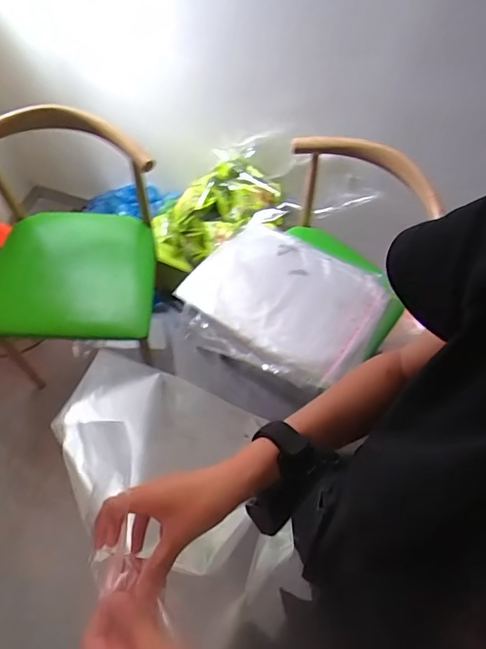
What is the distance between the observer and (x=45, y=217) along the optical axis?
1.25 metres

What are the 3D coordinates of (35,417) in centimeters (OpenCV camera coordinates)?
(-70.6, 31.6, 161.4)

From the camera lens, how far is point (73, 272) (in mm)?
1368

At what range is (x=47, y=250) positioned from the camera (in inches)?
51.31

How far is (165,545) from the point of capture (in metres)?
0.35

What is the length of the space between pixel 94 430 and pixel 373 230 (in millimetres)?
1110

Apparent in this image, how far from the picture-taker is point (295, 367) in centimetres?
110.3

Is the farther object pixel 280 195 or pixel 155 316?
pixel 155 316

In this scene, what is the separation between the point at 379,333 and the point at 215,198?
611 millimetres

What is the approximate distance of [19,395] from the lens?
1.61 metres

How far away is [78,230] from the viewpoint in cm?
130.7

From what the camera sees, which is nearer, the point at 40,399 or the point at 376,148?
the point at 376,148

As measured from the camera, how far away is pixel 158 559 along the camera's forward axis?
1.147ft

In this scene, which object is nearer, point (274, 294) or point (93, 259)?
point (274, 294)

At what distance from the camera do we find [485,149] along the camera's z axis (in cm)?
121.4

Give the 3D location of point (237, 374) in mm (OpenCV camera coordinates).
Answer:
(-18, 165, 1570)

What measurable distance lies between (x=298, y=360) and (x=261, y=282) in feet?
0.79

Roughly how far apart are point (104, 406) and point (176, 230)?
2.945 ft

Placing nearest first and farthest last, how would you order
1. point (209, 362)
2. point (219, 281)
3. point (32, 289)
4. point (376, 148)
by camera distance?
point (376, 148) → point (219, 281) → point (32, 289) → point (209, 362)

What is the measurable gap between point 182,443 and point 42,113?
2.797 feet

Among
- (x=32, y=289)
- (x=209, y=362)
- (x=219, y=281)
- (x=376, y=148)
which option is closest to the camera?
(x=376, y=148)

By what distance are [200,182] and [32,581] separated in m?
1.27

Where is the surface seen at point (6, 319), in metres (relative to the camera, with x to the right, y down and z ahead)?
(-0.680, -0.016, 1.367)
